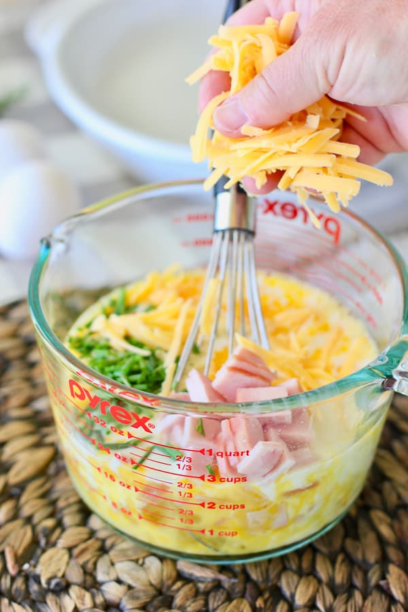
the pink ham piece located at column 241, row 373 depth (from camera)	42.2 centimeters
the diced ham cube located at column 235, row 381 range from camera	42.1 centimeters
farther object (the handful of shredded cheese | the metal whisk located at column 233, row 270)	the metal whisk
